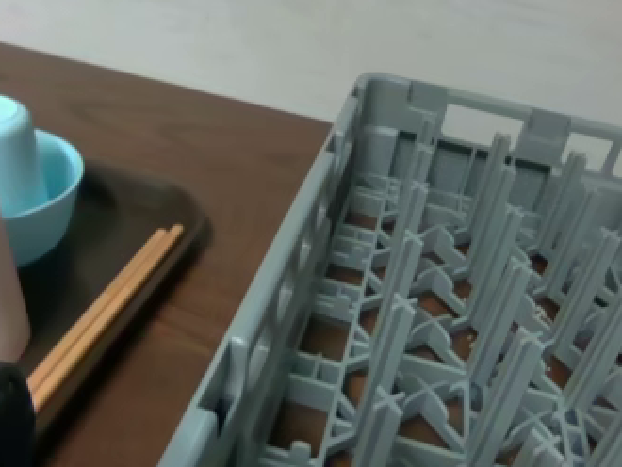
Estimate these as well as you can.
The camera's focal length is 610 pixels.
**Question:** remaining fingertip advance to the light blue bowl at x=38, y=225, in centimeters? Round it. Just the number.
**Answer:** 23

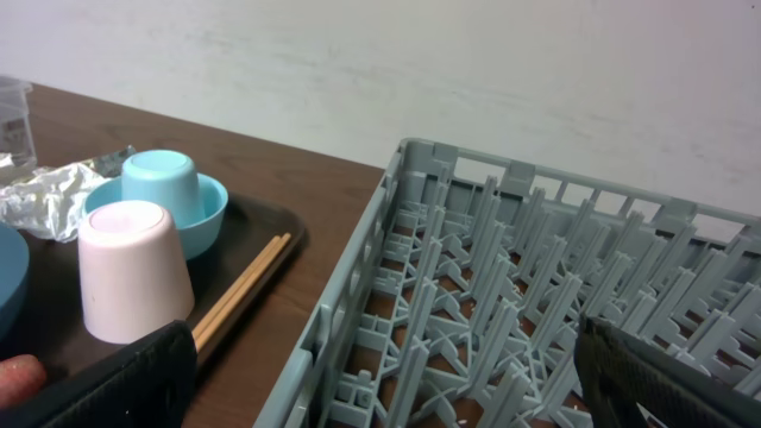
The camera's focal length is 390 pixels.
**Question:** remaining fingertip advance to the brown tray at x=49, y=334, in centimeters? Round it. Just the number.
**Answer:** 14

